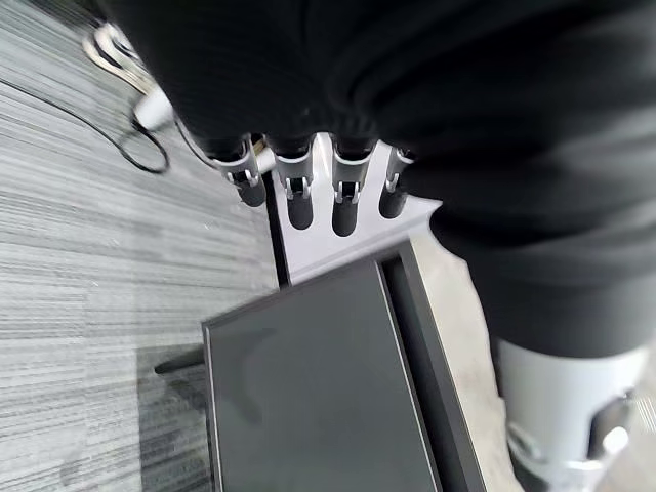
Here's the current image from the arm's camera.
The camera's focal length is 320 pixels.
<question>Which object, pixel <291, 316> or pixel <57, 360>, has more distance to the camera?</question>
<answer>pixel <57, 360></answer>
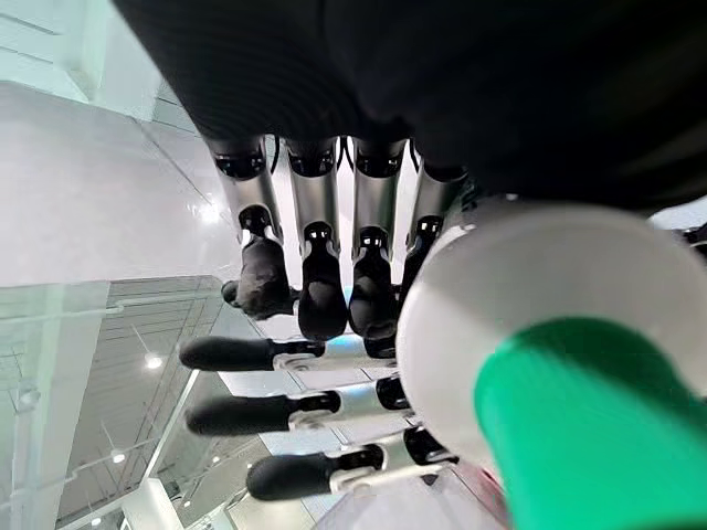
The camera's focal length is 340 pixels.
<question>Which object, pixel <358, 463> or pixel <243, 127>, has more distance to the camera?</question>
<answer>pixel <358, 463></answer>
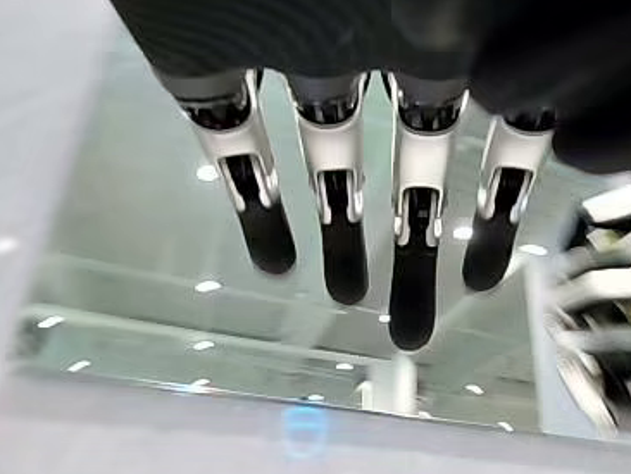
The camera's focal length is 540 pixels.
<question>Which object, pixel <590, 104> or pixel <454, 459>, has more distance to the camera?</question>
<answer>pixel <454, 459></answer>
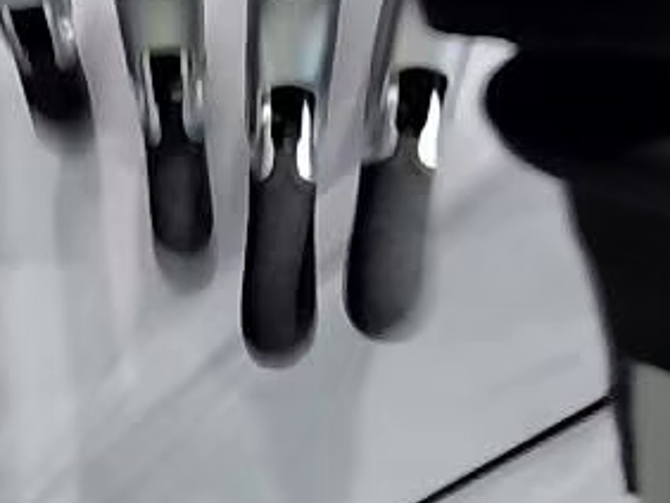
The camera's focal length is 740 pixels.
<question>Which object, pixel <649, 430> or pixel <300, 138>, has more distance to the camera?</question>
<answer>pixel <300, 138></answer>
